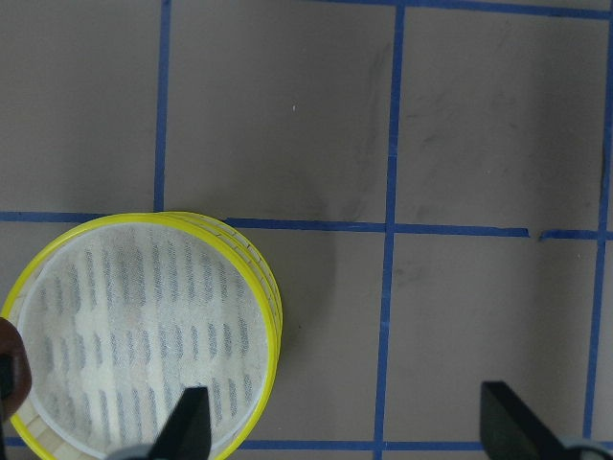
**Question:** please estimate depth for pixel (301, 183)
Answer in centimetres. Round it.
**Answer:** The distance from the camera to pixel (301, 183) is 46 centimeters.

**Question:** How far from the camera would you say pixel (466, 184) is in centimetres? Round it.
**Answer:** The picture puts pixel (466, 184) at a depth of 47 centimeters.

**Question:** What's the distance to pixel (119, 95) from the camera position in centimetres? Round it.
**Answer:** From the lens, pixel (119, 95) is about 45 centimeters away.

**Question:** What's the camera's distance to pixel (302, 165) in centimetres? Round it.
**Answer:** As far as I can tell, pixel (302, 165) is 46 centimeters from the camera.

